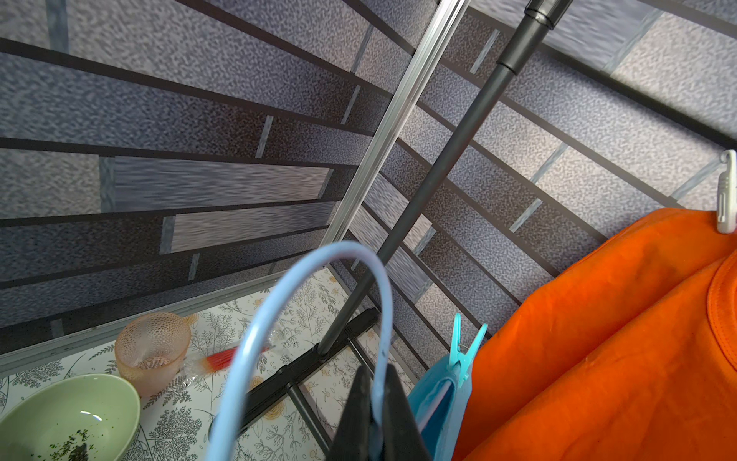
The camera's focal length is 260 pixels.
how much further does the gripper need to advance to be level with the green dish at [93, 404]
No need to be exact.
It's 13 centimetres.

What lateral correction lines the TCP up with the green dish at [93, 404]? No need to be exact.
35 centimetres to the left.

